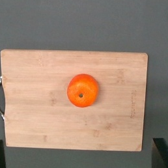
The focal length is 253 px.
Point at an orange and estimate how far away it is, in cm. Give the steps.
Pixel: (83, 90)
Opposite edges: (82, 73), (82, 107)
Apparent size = 107 - 73 = 34 px
Physical size ≈ 7.2 cm
Depth = focal length * physical size / apparent size = 253 * 7.2 / 34 = 53.6 cm
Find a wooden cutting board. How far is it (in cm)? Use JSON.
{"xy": [35, 116], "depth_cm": 59.7}
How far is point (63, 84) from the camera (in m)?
0.579
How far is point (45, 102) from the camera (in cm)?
58.9
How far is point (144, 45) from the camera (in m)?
0.568
